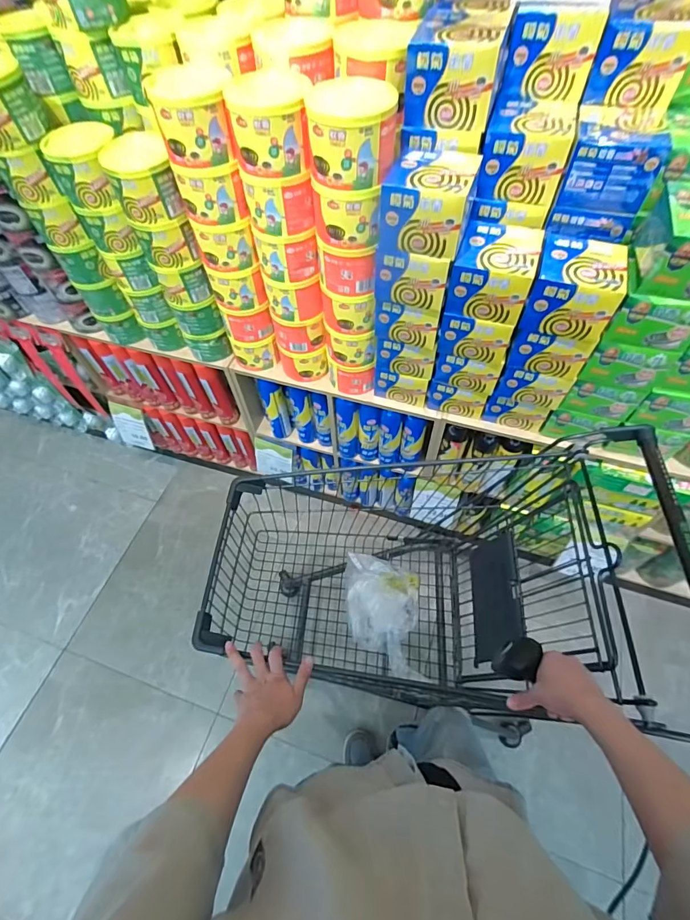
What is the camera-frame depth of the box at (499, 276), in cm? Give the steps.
Edges: (503, 226), (484, 320)
True span across the line of sight ≈ 18.1 cm
Span in the image = sqrt((503 - 484)^2 + (320 - 226)^2) = 96 px
Focal length ≈ 420 px
Depth = focal length * true span / span in the image = 420 * 18.1 / 96 = 79.2 cm
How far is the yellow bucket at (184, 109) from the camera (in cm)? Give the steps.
Edges: (189, 63), (189, 167)
True span across the line of sight ≈ 18.4 cm
Span in the image = 167 - 63 = 104 px
Depth = focal length * true span / span in the image = 420 * 18.4 / 104 = 74.3 cm
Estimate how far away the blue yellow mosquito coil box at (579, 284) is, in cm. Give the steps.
Edges: (581, 239), (565, 342)
True span across the line of sight ≈ 18.9 cm
Span in the image = sqrt((581 - 565)^2 + (342 - 239)^2) = 104 px
Depth = focal length * true span / span in the image = 420 * 18.9 / 104 = 76.3 cm
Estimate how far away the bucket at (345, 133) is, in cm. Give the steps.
Edges: (351, 77), (351, 191)
True span across the line of sight ≈ 18.2 cm
Span in the image = 191 - 77 = 114 px
Depth = focal length * true span / span in the image = 420 * 18.2 / 114 = 67.1 cm
